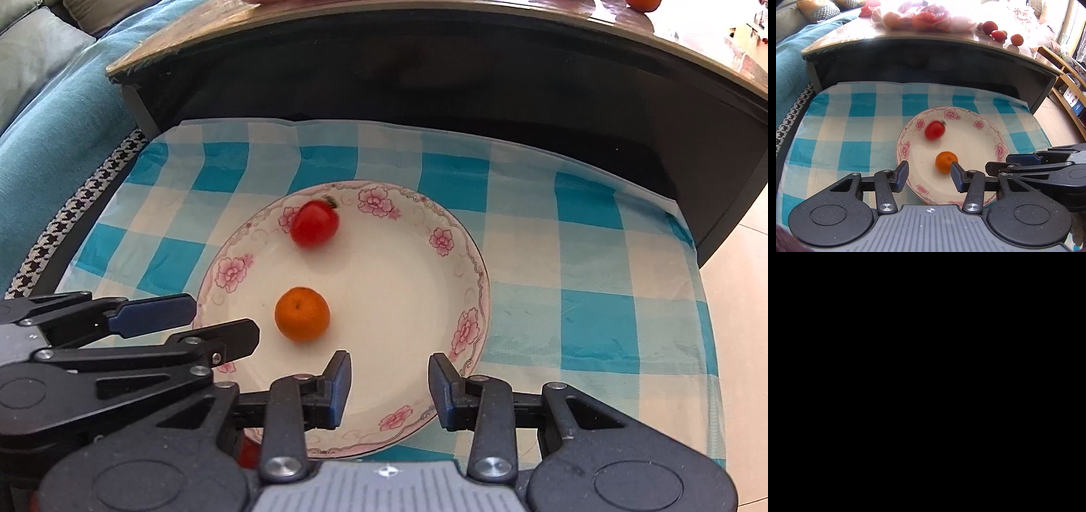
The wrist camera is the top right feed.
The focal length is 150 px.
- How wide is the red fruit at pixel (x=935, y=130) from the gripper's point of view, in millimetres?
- 34mm.
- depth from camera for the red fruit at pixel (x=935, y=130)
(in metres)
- 0.24m.
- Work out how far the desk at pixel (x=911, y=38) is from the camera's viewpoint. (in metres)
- 0.20m.
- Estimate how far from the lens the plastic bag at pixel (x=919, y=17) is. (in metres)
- 0.18m.
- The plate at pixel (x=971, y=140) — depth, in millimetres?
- 259mm.
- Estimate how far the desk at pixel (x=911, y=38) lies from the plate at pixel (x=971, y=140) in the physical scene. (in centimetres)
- 21cm.
